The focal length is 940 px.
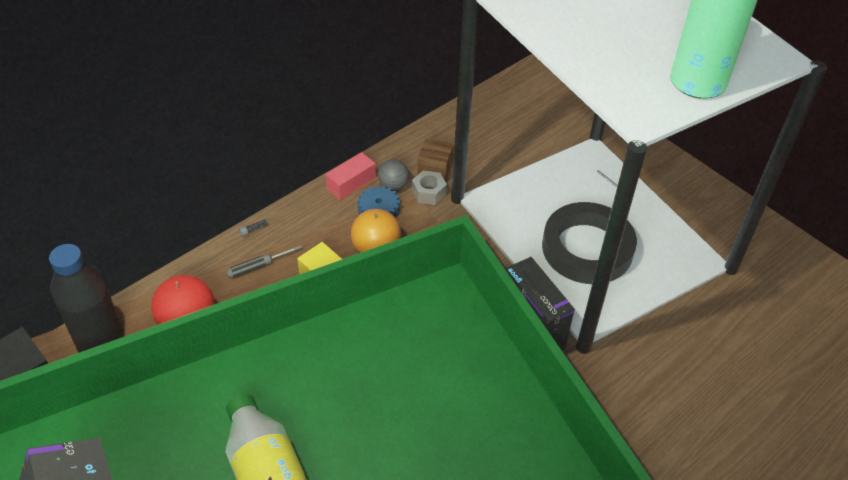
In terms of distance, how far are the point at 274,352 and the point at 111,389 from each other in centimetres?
17.5

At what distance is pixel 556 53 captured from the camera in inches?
35.38

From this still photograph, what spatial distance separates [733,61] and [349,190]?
52.7 cm

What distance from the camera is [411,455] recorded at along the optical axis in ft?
3.14

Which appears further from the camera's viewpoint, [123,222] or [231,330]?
[123,222]

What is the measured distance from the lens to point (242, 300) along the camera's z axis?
3.253ft

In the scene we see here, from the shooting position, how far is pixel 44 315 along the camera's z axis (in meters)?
1.83

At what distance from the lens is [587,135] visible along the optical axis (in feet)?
4.20

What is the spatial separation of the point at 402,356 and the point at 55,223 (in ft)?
4.04

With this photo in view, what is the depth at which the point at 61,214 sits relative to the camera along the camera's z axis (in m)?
2.01

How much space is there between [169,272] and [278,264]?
0.422 feet

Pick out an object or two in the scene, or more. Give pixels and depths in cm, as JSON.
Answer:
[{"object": "bottle", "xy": [83, 299], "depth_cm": 94.9}]

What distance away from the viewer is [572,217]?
114.8 centimetres

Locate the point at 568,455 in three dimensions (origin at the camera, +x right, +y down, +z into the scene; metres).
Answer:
(0.149, 0.221, 0.961)

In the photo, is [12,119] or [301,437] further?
[12,119]

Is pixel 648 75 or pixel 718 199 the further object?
pixel 718 199

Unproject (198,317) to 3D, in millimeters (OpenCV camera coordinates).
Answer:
(-235, 81, 976)

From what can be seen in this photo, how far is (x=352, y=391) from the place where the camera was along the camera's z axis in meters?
1.00
